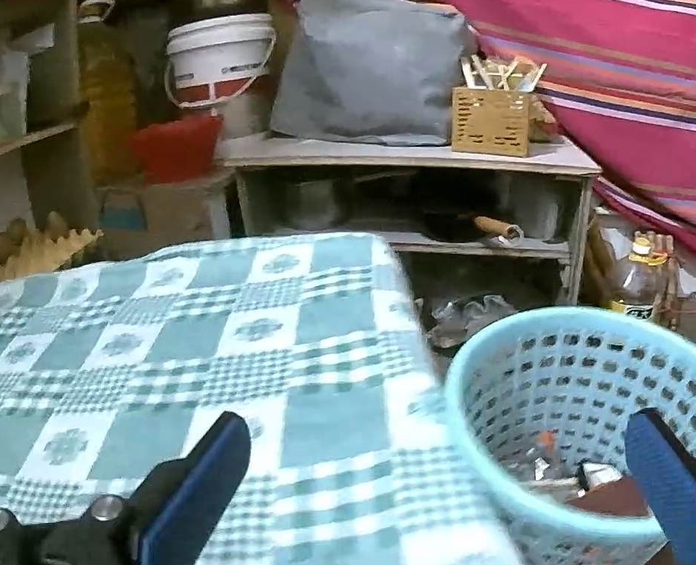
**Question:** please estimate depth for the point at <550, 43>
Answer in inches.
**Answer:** 37.3 in

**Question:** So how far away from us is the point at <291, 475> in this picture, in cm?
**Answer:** 29.1 cm

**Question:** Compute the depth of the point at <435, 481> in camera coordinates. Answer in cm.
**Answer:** 26.6 cm

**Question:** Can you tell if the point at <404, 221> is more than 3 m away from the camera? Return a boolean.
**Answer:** False

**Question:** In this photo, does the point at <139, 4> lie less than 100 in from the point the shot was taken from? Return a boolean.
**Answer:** True

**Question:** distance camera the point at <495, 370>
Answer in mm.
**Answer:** 391 mm

